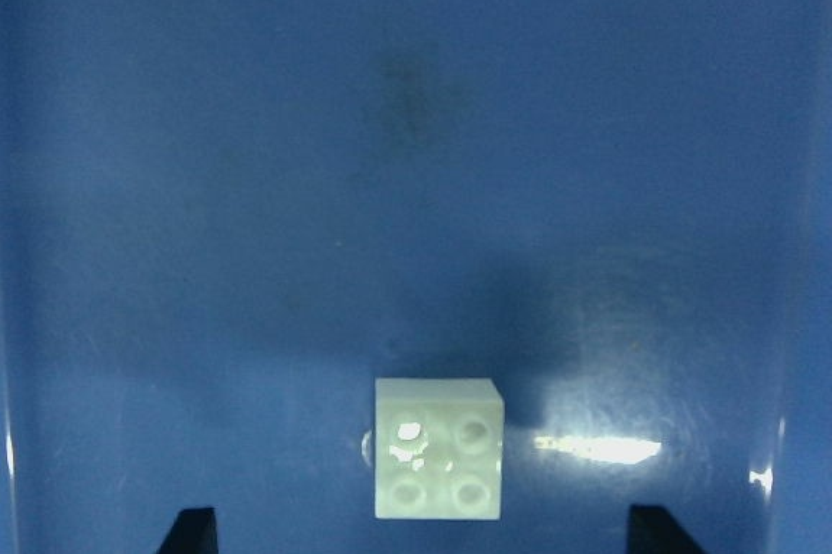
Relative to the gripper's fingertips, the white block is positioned 0 centimeters to the right, 2 centimeters up and 2 centimeters forward.
